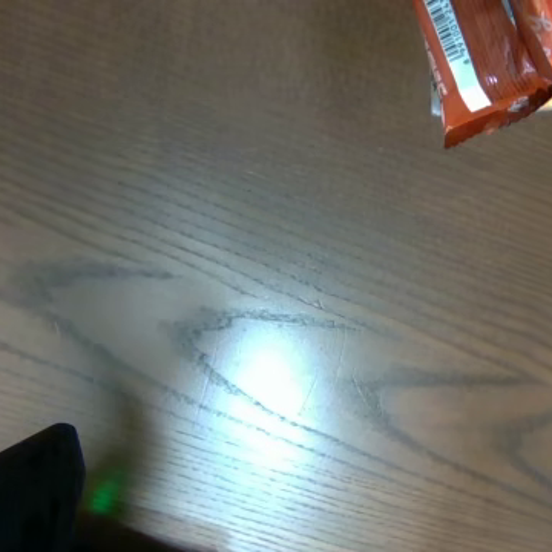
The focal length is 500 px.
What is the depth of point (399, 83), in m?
0.247
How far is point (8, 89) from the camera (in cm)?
24.6
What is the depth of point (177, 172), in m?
0.260
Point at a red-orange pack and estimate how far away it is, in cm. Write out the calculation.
Position in the image: (496, 83)
Opposite edges: (432, 73), (541, 49)
Apparent span = sqrt((541 - 432)^2 + (73 - 49)^2) = 112 px
Physical span ≈ 4.4 cm
Depth = focal length * physical span / apparent span = 500 * 4.4 / 112 = 19.6 cm
